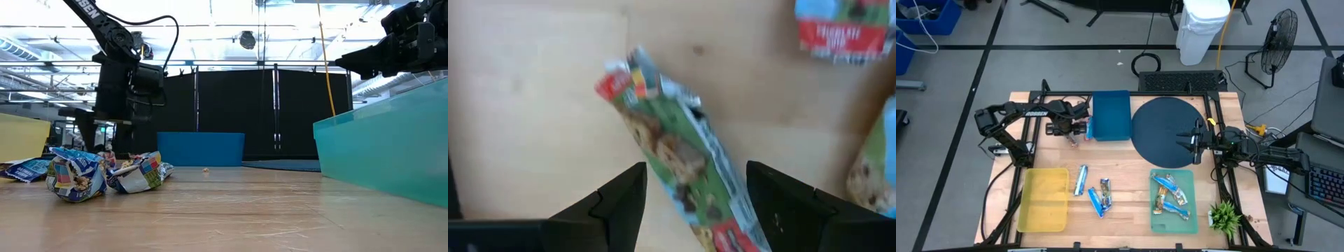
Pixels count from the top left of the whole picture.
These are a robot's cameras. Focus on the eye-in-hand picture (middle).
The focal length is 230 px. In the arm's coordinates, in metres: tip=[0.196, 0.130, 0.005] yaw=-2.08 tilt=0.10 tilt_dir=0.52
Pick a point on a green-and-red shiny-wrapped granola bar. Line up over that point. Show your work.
Green-and-red shiny-wrapped granola bar: pixel (676, 151)
Spot straight below the gripper: (694, 160)
Gap right in the picture ≈ -0.009 m
Gap up in the picture ≈ 0.004 m
Picture right, in the arm's axes = (cos(yaw), sin(yaw)) = (cos(-2.08), sin(-2.08)) = (-0.487, -0.873)
Picture up, in the arm's axes = (-sin(yaw), cos(yaw)) = (0.873, -0.487)
Move = gap right * picture right + gap up * picture up = -0.009 * (-0.487, -0.873) + 0.004 * (0.873, -0.487) = (0.008, 0.006) m
Target = tip + move = (0.196, 0.130) + (0.008, 0.006) = (0.204, 0.136) m
Distance to move = sqrt(0.008^2 + 0.006^2) = 0.010 m
Lined up already (within 0.02 m)? 0.010 < 0.02, so yes
